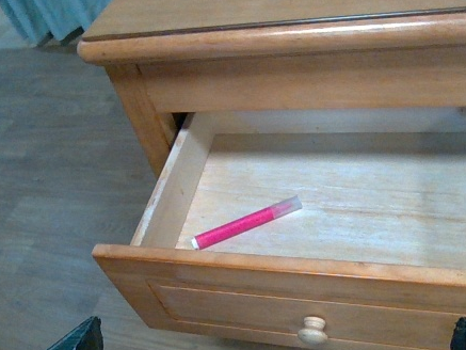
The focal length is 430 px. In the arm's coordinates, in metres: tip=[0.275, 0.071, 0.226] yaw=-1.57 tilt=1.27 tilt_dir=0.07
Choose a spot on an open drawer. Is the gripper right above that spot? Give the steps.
Open drawer: at (319, 303)
Spot straight below the gripper: below the image
Error right in the image ≈ 0.017 m
Error up in the image ≈ 0.136 m
Image right, in the arm's axes = (cos(yaw), sin(yaw)) = (cos(-1.57), sin(-1.57)) = (0.001, -1.000)
Image up, in the arm's axes = (-sin(yaw), cos(yaw)) = (1.000, 0.001)
Move = error right × image right + error up × image up = 0.017 × (0.001, -1.000) + 0.136 × (1.000, 0.001) = (0.136, -0.017) m
Target = tip + move = (0.275, 0.071) + (0.136, -0.017) = (0.411, 0.054) m
Length of the move = √(0.136² + (-0.017)²) = 0.137 m
Lined up (within 0.02 m)? 0.137 ≥ 0.02, so no
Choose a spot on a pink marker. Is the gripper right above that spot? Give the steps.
Pink marker: at (244, 224)
Spot straight below the gripper: below the image
Error right in the image ≈ -0.050 m
Error up in the image ≈ 0.274 m
Image right, in the arm's axes = (cos(yaw), sin(yaw)) = (cos(-1.57), sin(-1.57)) = (0.001, -1.000)
Image up, in the arm's axes = (-sin(yaw), cos(yaw)) = (1.000, 0.001)
Move = error right × image right + error up × image up = -0.050 × (0.001, -1.000) + 0.274 × (1.000, 0.001) = (0.274, 0.050) m
Target = tip + move = (0.275, 0.071) + (0.274, 0.050) = (0.549, 0.121) m
Length of the move = √(0.274² + 0.050²) = 0.279 m
Lined up (within 0.02 m)? 0.279 ≥ 0.02, so no
